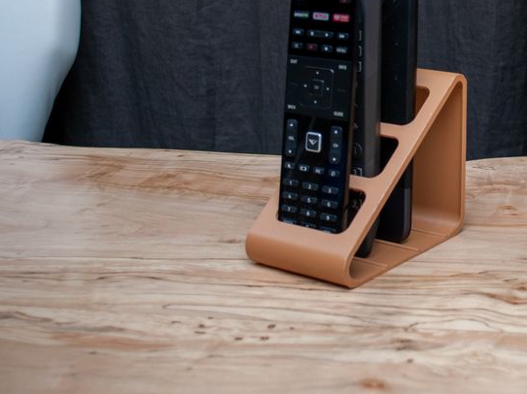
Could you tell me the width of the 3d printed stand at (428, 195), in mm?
That'd be about 69 mm.
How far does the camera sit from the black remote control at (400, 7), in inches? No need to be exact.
I'd estimate 35 in.
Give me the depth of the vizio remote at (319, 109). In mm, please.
About 863 mm from the camera.
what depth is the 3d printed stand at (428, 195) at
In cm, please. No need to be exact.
About 94 cm from the camera.
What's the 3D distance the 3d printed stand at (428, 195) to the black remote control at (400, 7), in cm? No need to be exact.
Straight line: 14 cm.
